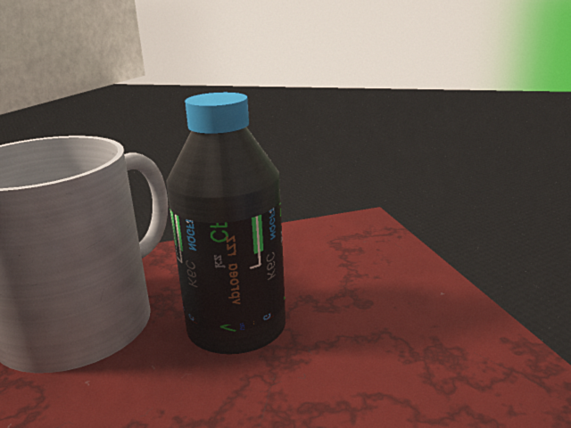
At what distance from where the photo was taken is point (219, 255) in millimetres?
261

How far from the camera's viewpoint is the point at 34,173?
31.7 cm

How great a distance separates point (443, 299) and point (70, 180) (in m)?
0.222

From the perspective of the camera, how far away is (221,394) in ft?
0.847

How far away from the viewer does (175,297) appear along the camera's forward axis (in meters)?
0.339

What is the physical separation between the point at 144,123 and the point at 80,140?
3486mm

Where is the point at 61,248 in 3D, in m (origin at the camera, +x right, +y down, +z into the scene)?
(-0.107, 0.016, 0.254)

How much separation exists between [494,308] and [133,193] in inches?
89.94

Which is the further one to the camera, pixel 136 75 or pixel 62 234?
pixel 136 75

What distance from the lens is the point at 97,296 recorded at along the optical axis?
27.3cm

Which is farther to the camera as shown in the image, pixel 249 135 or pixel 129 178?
pixel 129 178

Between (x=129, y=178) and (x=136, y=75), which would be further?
(x=136, y=75)

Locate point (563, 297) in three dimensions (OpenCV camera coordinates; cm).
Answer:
(81.1, 24.3, 155.6)

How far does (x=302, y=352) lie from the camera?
11.20 inches

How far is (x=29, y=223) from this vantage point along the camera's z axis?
24.4cm

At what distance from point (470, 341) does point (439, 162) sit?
2507 mm

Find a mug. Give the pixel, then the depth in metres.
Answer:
(72, 251), 0.257 metres

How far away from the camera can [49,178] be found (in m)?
0.321
